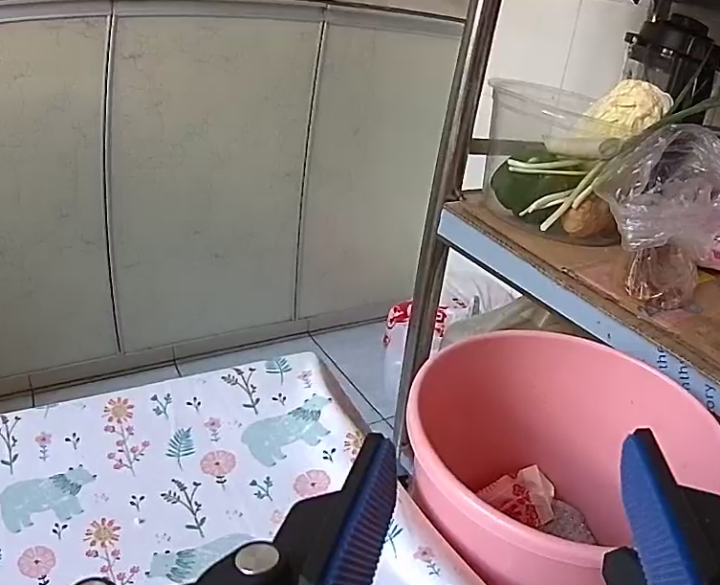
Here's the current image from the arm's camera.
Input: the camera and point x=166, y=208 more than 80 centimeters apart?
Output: yes
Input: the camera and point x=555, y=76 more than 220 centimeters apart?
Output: no
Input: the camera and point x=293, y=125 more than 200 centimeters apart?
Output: no
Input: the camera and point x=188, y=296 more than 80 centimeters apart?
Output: yes
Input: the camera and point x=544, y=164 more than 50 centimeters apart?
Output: yes
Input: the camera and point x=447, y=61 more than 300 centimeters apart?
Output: no
